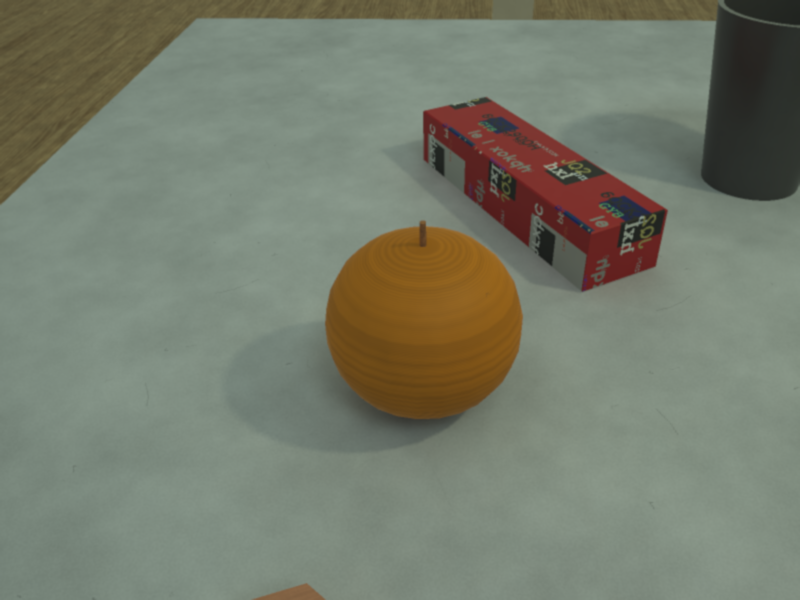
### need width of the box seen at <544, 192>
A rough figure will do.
6 cm

